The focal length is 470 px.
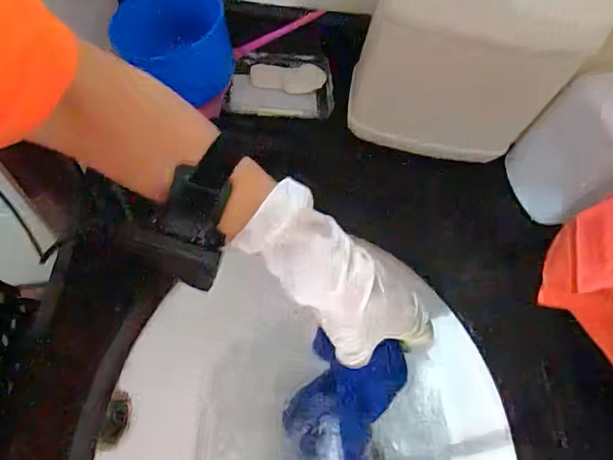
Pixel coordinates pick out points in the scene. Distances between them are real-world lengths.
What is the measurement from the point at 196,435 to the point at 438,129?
0.366 meters

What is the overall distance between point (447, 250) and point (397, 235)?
51 millimetres

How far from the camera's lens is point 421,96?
0.417 m

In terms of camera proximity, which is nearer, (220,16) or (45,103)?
(45,103)

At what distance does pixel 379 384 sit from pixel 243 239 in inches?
9.69

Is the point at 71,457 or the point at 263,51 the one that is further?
the point at 263,51

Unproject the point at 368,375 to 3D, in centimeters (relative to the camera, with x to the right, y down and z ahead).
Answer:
(5.7, 13.7, 47.4)

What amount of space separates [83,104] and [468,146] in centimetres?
34.7

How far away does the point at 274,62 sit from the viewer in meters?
0.502

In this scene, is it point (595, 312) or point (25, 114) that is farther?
point (25, 114)

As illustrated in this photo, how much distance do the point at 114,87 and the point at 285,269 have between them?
15.0cm

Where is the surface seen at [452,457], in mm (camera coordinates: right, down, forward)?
(129, 203, 463)

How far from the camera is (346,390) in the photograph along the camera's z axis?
47.5 centimetres

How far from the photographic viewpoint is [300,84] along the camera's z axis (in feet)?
1.643

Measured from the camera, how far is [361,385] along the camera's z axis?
473 millimetres

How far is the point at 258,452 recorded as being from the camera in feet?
1.499

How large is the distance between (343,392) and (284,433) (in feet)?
0.224

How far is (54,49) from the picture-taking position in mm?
230

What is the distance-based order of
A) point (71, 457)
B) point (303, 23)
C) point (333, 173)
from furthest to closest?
1. point (333, 173)
2. point (303, 23)
3. point (71, 457)

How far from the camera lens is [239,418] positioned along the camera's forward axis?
46.8 cm

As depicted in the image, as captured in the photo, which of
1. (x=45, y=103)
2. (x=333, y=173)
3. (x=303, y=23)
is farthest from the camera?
(x=333, y=173)

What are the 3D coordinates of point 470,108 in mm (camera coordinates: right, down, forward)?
(140, -106, 418)

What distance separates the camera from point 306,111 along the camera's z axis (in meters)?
0.480
